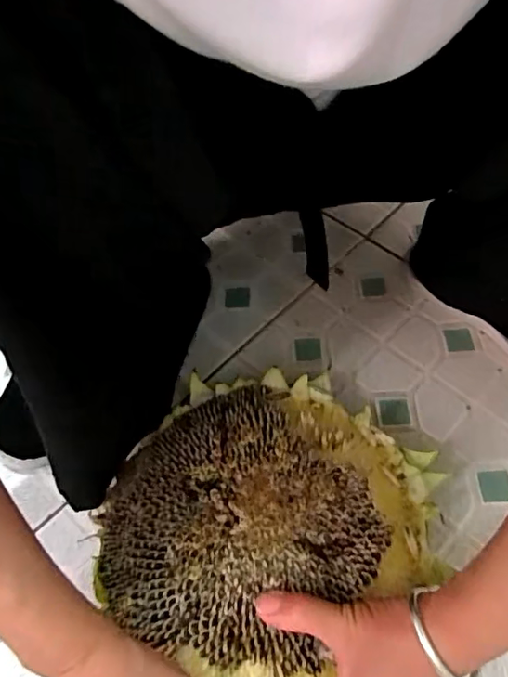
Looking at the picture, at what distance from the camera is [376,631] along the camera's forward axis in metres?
0.290

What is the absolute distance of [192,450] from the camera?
0.397 meters

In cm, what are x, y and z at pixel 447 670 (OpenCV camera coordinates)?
(9.9, 16.9, 26.8)

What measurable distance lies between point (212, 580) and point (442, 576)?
15.4 centimetres

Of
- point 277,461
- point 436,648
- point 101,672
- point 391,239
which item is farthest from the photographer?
point 391,239

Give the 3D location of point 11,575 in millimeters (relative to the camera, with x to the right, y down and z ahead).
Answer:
(-128, 126, 288)

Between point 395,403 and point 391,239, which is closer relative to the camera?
point 395,403

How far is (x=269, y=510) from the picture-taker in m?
0.362

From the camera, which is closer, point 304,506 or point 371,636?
point 371,636

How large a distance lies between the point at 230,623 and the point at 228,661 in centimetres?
2.0

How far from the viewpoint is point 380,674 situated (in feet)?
0.932

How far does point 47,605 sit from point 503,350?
1.372 ft

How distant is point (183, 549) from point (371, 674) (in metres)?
0.136

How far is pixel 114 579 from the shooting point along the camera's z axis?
368mm

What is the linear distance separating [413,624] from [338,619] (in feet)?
0.146

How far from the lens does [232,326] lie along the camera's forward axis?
0.542 meters

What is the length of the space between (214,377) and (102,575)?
0.197 metres

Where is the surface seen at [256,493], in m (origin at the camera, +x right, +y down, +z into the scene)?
(0.002, 0.107, 0.370)

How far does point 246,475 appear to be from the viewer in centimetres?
38.0

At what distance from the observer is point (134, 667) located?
301mm

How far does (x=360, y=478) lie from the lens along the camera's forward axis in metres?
0.374

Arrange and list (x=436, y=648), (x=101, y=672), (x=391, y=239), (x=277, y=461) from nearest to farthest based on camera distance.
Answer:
(x=436, y=648) < (x=101, y=672) < (x=277, y=461) < (x=391, y=239)
